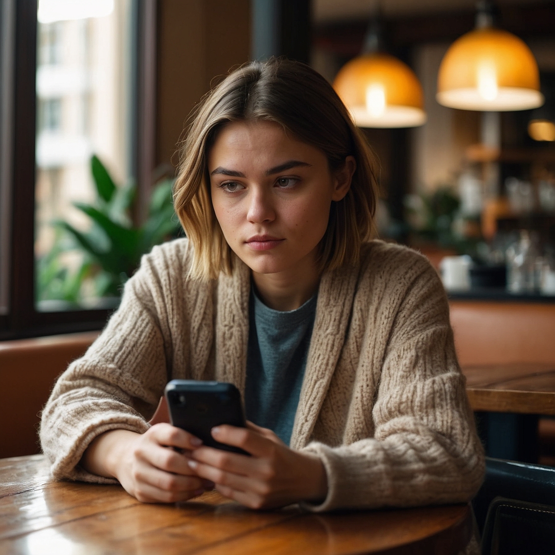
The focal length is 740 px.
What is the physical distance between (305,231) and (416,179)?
7015 millimetres

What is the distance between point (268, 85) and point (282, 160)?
0.17m

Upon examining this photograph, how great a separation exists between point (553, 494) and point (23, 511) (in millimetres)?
832

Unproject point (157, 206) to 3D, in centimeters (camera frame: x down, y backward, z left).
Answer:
(-31, -322, 53)

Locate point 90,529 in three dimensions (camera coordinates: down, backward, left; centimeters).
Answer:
(31, -91, 23)

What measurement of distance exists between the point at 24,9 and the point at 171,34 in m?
1.14

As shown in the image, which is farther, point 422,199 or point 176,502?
point 422,199

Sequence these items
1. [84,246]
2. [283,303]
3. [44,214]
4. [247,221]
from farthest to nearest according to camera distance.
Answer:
[44,214] → [84,246] → [283,303] → [247,221]

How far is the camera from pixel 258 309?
59.7 inches

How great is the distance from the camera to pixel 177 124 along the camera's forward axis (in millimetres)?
3816

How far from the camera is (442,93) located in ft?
11.6

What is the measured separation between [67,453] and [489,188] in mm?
7231

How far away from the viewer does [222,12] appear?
13.0ft

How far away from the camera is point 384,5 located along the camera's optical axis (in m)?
6.89

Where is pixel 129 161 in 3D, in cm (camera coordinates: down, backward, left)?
(-60, -379, 76)

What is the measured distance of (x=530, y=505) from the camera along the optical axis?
1.18 meters

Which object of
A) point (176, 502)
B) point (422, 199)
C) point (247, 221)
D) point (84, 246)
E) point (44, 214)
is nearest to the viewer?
point (176, 502)

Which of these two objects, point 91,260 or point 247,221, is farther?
point 91,260

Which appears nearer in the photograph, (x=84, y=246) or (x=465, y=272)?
(x=84, y=246)

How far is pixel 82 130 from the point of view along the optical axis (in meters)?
3.83

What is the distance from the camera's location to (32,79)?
275cm

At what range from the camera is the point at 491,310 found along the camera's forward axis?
9.70 ft

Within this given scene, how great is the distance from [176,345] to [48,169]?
99.7 inches
